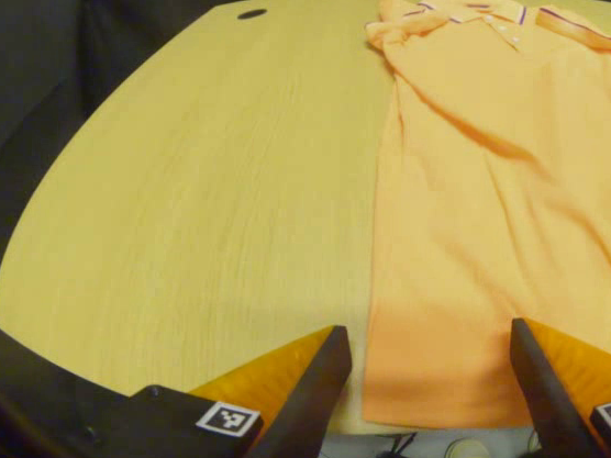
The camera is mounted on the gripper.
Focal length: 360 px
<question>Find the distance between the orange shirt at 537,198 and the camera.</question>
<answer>19 cm</answer>
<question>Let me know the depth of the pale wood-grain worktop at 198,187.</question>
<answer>28 cm</answer>
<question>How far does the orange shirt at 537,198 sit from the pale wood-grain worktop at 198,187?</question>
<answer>26 cm</answer>
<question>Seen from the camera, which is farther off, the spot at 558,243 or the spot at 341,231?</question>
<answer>The spot at 341,231</answer>
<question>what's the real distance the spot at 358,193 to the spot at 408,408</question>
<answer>16 cm</answer>
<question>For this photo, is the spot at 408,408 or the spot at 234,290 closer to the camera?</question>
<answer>The spot at 408,408</answer>
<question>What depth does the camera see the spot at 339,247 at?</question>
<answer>22 cm</answer>
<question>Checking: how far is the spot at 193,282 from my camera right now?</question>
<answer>23 cm</answer>
